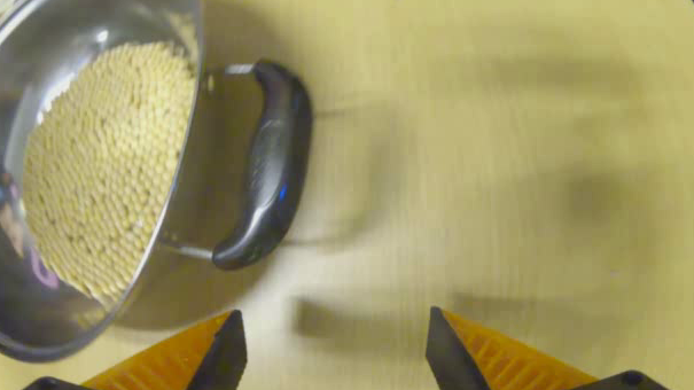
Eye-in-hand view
Tell me the distance from the viewpoint to the steel pot at column 47, row 141.
22.1 cm
Seen from the camera, which is farther off, the surface at column 220, row 90 or the surface at column 414, row 247?
the surface at column 220, row 90
what is distance of the surface at column 283, row 361 to the camera
16.5 cm
For this image, determine the depth of the surface at column 123, row 281.
18.3 cm
how far away is the surface at column 418, row 12 from the surface at column 220, row 90
12.9 cm
Guess how far the surface at column 316, row 318 is from the lens.
16.7 cm
What's the range from the camera to the surface at column 418, row 12?
19.1 cm
What is the distance between the camera and the surface at column 96, row 209?
19.7 cm
